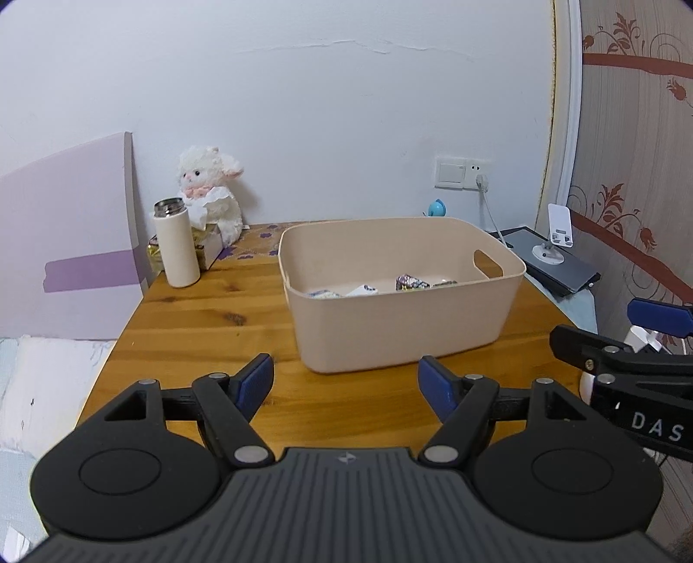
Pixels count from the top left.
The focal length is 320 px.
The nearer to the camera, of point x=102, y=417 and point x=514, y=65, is point x=102, y=417.
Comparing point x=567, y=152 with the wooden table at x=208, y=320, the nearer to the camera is the wooden table at x=208, y=320.
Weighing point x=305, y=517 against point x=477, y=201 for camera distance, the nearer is point x=305, y=517.
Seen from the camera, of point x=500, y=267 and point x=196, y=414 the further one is point x=500, y=267.
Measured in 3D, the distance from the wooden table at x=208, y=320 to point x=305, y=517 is 46.6 centimetres.
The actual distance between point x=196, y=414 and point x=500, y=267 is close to 47.0 centimetres.
